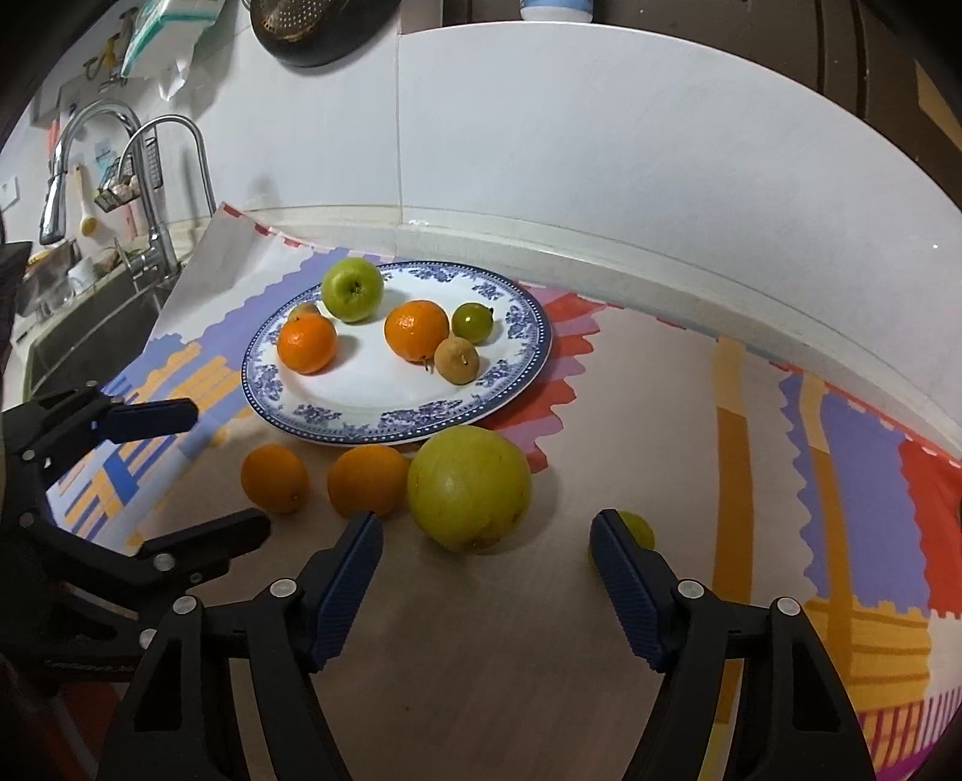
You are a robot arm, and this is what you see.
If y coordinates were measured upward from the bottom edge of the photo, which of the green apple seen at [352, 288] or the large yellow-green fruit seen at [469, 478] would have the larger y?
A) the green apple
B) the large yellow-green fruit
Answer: A
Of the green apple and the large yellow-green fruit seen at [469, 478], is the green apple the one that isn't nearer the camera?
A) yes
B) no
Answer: A
